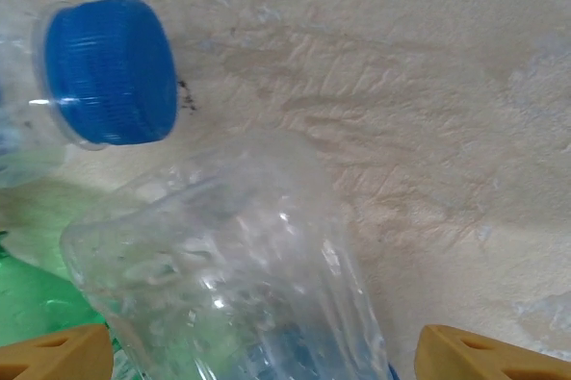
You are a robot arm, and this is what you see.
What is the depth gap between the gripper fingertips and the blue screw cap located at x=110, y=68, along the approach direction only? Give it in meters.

0.012

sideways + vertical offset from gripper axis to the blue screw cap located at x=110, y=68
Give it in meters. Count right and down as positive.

[-0.031, -0.063]

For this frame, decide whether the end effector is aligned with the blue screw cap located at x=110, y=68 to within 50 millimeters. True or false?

false

